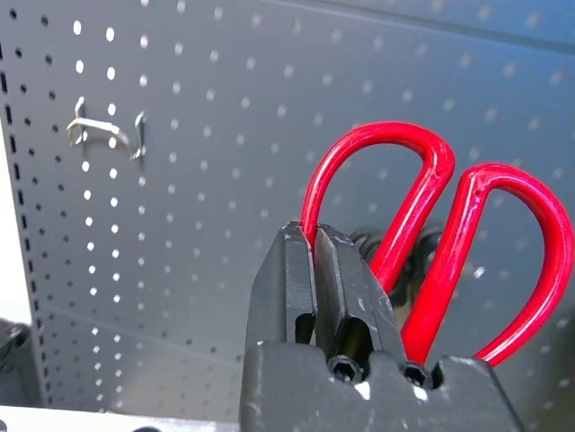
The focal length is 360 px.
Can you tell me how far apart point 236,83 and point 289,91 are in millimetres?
35

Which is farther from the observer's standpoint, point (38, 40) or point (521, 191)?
point (38, 40)

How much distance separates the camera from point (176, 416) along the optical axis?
0.387 m

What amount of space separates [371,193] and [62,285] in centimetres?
30.9

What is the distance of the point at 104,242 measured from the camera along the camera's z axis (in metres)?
0.306

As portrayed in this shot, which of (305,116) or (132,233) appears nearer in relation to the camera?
(305,116)

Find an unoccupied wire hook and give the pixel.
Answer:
(106,130)

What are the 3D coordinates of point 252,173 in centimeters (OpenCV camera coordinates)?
(-2.1, -3.2, 24.5)

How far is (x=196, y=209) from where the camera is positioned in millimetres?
269

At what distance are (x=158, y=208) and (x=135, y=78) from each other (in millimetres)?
96

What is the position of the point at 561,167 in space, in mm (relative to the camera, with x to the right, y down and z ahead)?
(160, -30, 197)

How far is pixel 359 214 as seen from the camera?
238mm

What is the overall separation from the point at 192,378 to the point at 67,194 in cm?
21.1

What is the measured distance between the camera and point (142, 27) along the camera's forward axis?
222 mm

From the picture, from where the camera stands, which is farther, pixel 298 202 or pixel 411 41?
pixel 298 202

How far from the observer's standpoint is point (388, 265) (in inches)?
4.18

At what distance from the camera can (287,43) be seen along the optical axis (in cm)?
20.6

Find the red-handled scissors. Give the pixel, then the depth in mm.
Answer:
[411,215], 107 mm

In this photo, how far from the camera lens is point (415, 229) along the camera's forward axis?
0.348 ft
